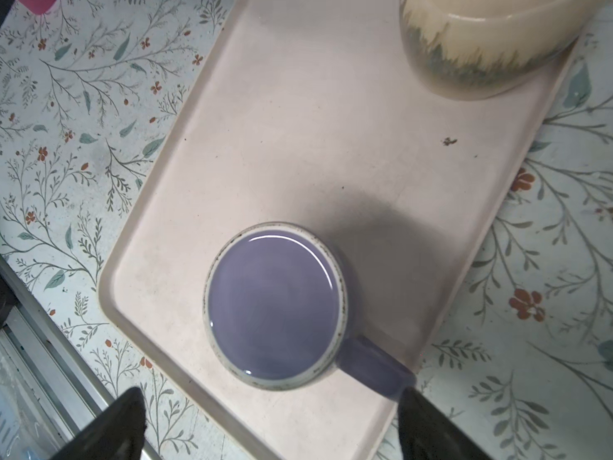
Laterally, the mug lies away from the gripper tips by 0.3 centimetres right.
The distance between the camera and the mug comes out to 12.9 centimetres.
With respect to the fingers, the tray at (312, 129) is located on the right.
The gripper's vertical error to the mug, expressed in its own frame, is 0.4 centimetres up.
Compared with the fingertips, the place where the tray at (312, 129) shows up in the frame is higher.
